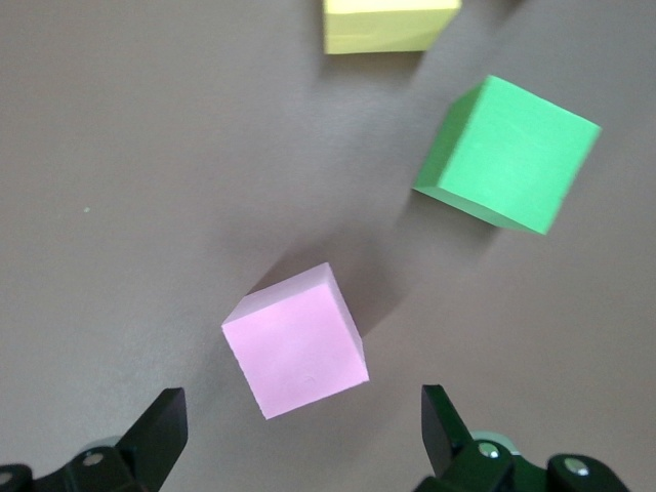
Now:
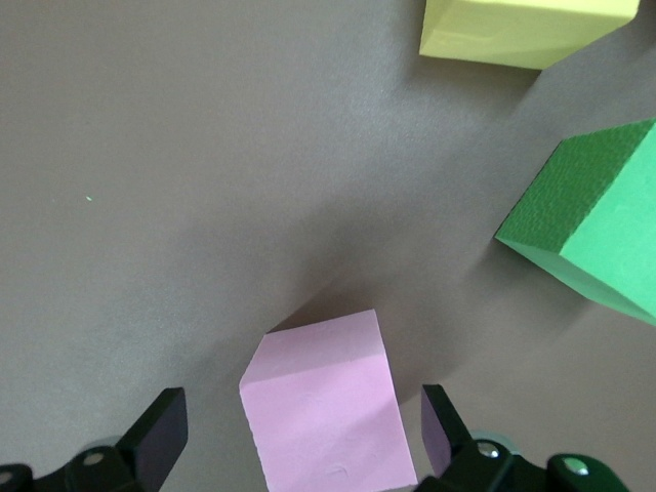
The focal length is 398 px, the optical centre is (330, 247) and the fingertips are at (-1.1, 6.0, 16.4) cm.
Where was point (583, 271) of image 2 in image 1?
[460, 196]
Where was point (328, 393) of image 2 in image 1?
[290, 320]
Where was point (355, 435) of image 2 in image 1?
[316, 349]
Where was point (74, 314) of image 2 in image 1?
[89, 304]
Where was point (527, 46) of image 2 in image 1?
[401, 36]
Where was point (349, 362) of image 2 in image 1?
[302, 293]
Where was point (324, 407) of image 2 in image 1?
[289, 331]
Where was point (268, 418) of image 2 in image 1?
[248, 347]
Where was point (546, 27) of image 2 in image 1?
[403, 22]
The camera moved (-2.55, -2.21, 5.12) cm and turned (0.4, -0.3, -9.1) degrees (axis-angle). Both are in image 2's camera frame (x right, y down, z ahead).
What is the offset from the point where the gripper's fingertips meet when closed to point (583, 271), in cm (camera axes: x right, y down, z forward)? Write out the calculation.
Match in image 1: (460, 196)
Lens distortion: small
With the camera's turn undone = (460, 196) rotated by (-0.4, 0.3, 9.1) degrees = (468, 220)
Parallax in x = 468 - 583 = -115 px
Pixels from centre = 468 - 330 = 138 px
Depth = (focal length × move right - pixels from centre × move ahead) / parallax = (398 × (-2.55) - 138 × 5.12) / (-115) = (-1014.9 - 706.56) / (-115) = -1721.46 / (-115) = 15.0 cm
Right of the camera ≈ 9.7 cm
Down from the camera ≈ 0.9 cm
From the fingertips = (right, down, depth) - fingertips = (9.7, 0.9, 15.0) - (-1.1, 6.0, 16.4) = (10.8, -5.1, -1.4) cm
Between the fingers? no
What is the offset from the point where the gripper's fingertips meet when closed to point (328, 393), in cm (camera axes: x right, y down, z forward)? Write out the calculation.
Match in image 1: (290, 320)
Lens distortion: small
With the camera's turn undone = (290, 320) rotated by (-0.4, 0.3, 9.1) degrees = (281, 316)
Parallax in y = 316 - 393 = -77 px
Pixels from centre = 316 - 247 = 69 px
Depth = (focal length × move down - pixels from centre × move ahead) / parallax = (398 × (-2.21) - 69 × 5.12) / (-77) = (-879.58 - 353.28) / (-77) = -1232.86 / (-77) = 16.0 cm
Right of the camera = (x - centre x) × depth / focal length = (328 - 330) × 16.0 / 398 = -0.1 cm
Down from the camera = (y - centre y) × depth / focal length = (393 - 247) × 16.0 / 398 = 5.9 cm
From the fingertips = (right, down, depth) - fingertips = (-0.1, 5.9, 16.0) - (-1.1, 6.0, 16.4) = (1.0, -0.1, -0.4) cm
Between the fingers? yes
